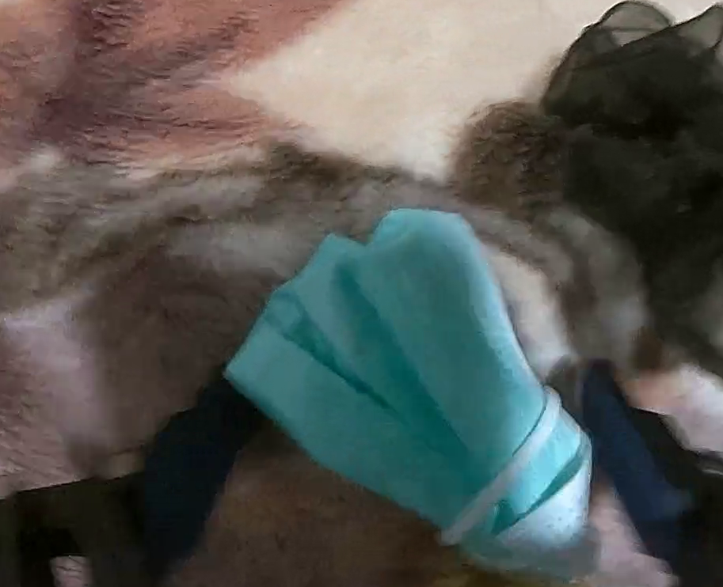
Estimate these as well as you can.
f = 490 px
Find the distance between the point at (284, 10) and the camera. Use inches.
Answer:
5.5
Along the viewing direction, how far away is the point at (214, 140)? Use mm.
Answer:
118
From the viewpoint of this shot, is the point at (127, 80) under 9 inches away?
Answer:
yep
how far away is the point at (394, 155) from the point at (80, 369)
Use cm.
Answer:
10.0
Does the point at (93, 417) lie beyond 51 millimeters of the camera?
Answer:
yep
